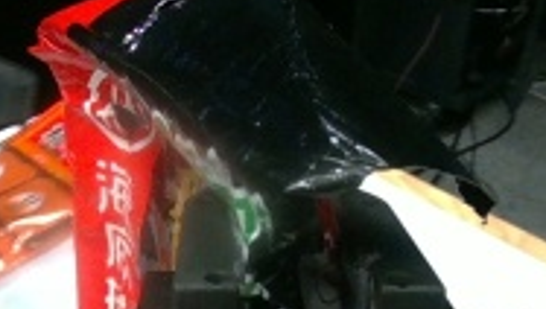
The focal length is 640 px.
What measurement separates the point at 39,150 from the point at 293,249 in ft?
1.838

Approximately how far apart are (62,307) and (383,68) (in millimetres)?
1387

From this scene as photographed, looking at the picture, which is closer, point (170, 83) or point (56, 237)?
point (170, 83)

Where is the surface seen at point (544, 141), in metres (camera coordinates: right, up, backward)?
(0.735, 0.031, -1.806)

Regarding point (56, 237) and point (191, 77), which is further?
point (56, 237)

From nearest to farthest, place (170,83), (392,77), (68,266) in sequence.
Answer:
(170,83)
(68,266)
(392,77)

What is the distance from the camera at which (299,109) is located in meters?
0.087

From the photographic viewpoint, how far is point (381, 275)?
0.260 feet

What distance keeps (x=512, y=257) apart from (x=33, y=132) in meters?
0.455

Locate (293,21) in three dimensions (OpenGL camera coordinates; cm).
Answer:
(0.3, 2.0, -10.1)

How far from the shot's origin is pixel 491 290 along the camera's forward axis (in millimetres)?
464

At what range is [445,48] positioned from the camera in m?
1.676

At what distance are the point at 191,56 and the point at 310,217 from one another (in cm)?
3.1

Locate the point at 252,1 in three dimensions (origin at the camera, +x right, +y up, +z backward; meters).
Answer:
(-0.004, 0.025, -0.106)

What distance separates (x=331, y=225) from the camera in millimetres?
92

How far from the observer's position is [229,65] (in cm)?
9.5

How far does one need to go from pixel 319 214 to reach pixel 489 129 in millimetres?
1864

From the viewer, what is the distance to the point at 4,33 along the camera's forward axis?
51.08 inches

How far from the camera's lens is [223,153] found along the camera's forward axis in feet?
0.283

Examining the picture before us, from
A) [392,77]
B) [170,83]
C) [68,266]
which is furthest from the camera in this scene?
[392,77]

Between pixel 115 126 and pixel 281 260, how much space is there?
85 millimetres

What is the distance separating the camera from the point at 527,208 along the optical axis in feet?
5.131

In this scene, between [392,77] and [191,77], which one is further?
[392,77]
